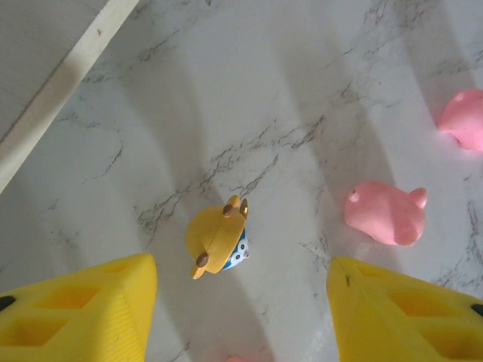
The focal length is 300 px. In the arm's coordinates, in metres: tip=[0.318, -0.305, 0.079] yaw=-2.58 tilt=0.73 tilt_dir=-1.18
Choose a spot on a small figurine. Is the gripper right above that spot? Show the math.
Small figurine: at (216, 244)
Spot straight below the gripper: (233, 264)
Offset right in the picture ~ -0.008 m
Offset up in the picture ~ 0.008 m
Picture right, in the arm's axes = (cos(yaw), sin(yaw)) = (cos(-2.58), sin(-2.58)) = (-0.846, -0.533)
Picture up, in the arm's axes = (-sin(yaw), cos(yaw)) = (0.533, -0.846)
Move = offset right * picture right + offset up * picture up = -0.008 * (-0.846, -0.533) + 0.008 * (0.533, -0.846) = (0.011, -0.003) m
Target = tip + move = (0.318, -0.305) + (0.011, -0.003) = (0.329, -0.308) m
Distance to move = sqrt(0.011**2 + (-0.003)**2) = 0.011 m
Lined up (within 0.02 m)? 0.011 < 0.02, so yes
